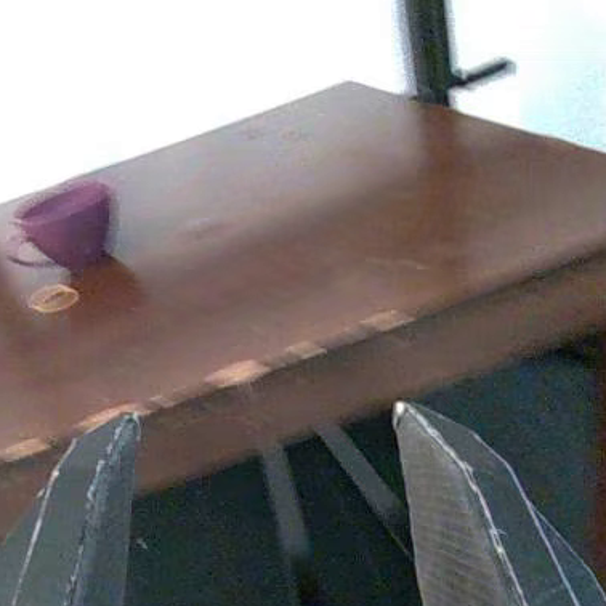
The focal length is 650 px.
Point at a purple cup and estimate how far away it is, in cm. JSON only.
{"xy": [68, 225], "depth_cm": 56.1}
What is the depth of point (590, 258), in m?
0.38
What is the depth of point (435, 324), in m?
0.38
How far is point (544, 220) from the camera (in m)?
0.41
